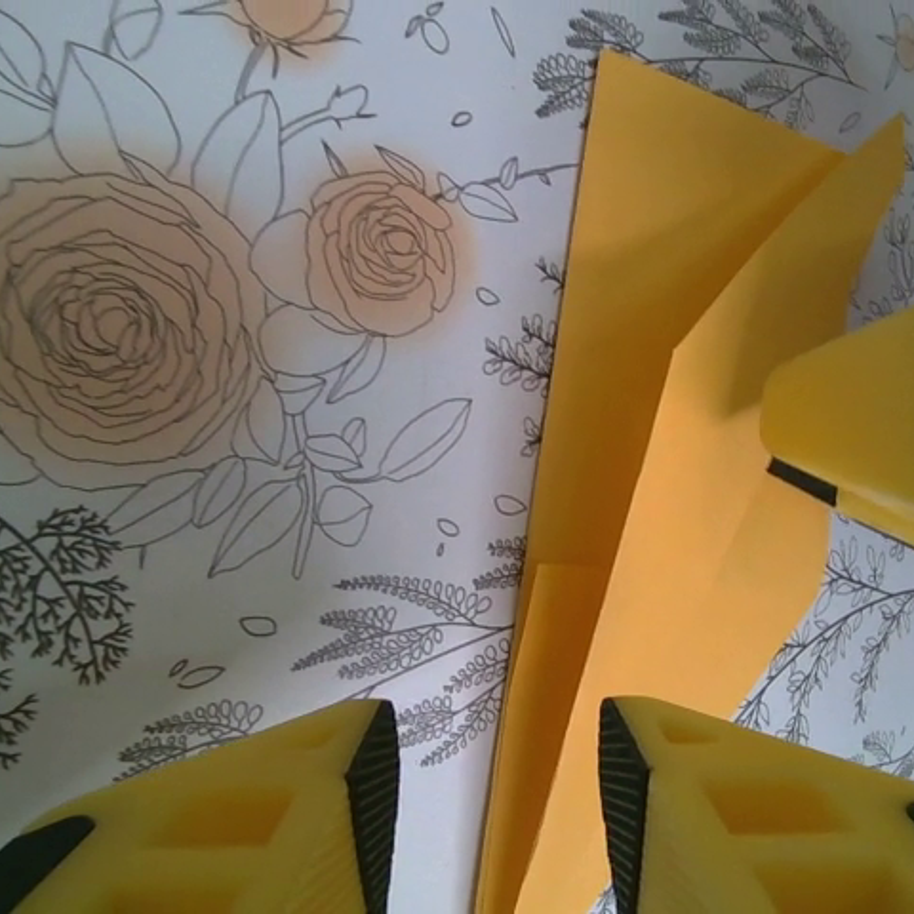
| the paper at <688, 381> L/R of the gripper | right |
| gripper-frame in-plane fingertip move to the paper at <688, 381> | 3.4 cm right; 2.6 cm up |
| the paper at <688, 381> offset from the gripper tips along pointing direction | 5.5 cm |
